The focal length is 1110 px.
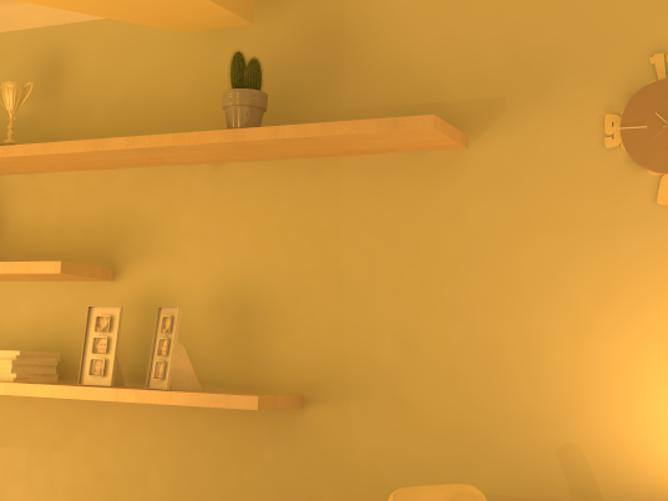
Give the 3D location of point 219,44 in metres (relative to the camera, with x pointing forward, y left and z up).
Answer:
(3.77, 0.39, 0.71)

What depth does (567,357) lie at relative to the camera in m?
3.15

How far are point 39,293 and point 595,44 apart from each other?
2.12 meters

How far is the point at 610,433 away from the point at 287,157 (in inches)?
51.6

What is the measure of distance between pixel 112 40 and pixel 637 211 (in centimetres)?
197

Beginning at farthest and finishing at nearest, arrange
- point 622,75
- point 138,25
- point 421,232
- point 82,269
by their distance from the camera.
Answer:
point 138,25, point 82,269, point 421,232, point 622,75

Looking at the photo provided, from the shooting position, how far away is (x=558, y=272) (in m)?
3.19

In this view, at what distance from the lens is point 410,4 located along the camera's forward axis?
348cm

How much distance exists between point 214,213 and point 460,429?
3.60ft

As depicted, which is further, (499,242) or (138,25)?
(138,25)

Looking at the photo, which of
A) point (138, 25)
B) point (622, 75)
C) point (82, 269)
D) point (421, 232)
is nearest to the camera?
point (622, 75)

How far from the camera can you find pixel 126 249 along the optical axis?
3.84 metres

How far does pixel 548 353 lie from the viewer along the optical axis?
3177mm

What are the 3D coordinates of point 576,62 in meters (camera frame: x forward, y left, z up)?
(3.23, -0.71, 0.55)

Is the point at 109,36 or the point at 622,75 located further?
the point at 109,36

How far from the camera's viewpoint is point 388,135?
3.18m

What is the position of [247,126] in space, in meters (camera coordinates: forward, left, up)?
(3.43, 0.27, 0.39)

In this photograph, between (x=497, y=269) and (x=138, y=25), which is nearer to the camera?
(x=497, y=269)

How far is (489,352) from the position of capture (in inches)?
128

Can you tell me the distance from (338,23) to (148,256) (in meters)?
1.03

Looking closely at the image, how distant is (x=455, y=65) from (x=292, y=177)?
2.10 feet

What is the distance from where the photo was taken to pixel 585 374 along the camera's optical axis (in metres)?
3.13

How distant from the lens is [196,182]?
3.75 metres
